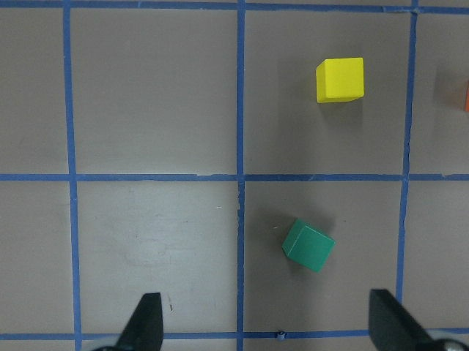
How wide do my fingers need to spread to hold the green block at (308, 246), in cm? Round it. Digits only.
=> 6
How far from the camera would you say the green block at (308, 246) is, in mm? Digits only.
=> 451
